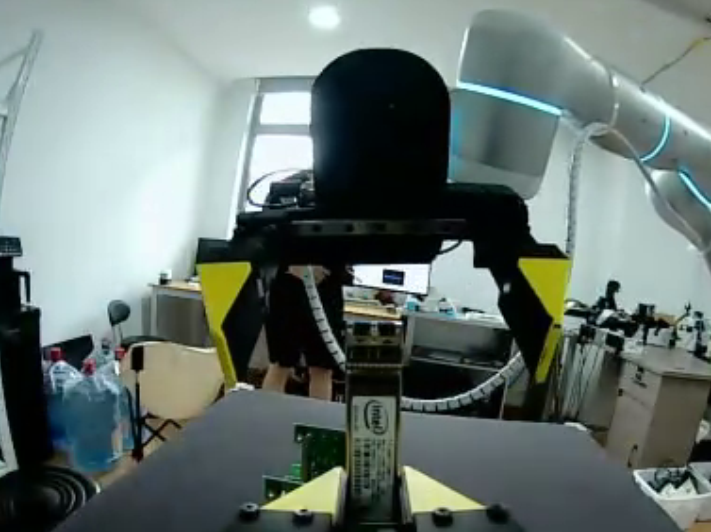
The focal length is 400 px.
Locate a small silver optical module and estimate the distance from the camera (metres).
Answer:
[374,432], 0.117 metres

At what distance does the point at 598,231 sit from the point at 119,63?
12.034 feet

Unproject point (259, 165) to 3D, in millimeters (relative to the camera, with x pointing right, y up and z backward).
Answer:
(-853, 915, -3403)

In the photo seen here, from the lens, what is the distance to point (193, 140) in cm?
303.9

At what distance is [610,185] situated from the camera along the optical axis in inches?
106.84

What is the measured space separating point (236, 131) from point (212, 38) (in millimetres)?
994

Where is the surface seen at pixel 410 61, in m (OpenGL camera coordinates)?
(0.025, 0.100, -0.174)

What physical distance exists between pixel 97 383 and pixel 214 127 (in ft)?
8.483

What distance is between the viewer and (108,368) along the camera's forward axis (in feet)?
5.153

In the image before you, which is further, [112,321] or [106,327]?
[106,327]

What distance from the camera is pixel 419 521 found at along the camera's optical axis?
8.2 cm

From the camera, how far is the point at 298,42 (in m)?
2.583

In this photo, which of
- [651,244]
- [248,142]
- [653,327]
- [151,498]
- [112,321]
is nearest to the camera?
[151,498]

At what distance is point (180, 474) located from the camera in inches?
15.22

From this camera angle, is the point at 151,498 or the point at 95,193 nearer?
the point at 151,498

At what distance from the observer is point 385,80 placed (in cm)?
17.8

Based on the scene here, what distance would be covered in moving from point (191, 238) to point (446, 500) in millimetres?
3461

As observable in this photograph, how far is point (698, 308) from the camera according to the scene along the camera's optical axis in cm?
222.3
